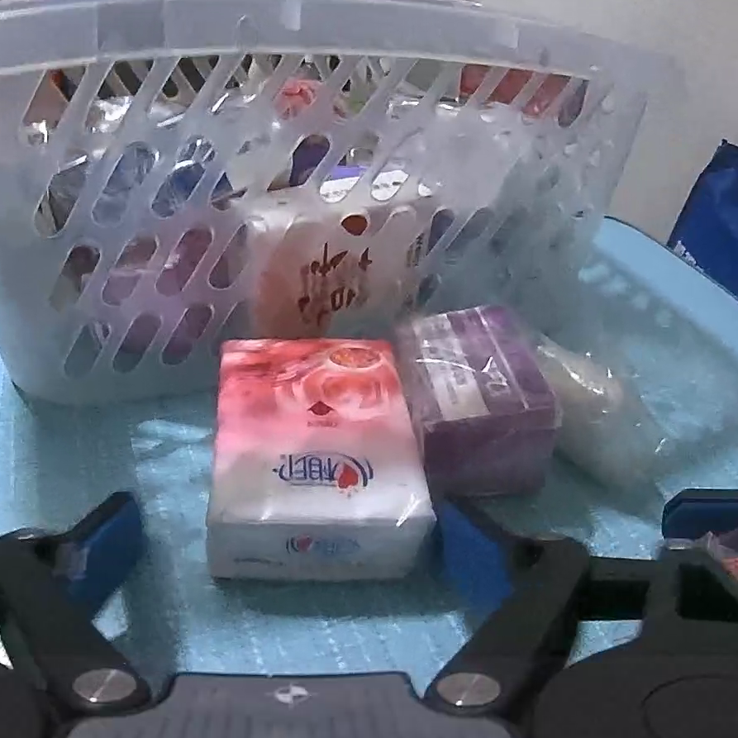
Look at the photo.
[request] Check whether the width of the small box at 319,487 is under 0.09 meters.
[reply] Yes.
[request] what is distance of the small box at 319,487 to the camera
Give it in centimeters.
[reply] Approx. 14.5 centimeters.
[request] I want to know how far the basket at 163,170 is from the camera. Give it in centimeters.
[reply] Approx. 15.8 centimeters.
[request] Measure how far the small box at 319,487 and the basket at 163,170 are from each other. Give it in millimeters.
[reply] Approx. 92 millimeters.
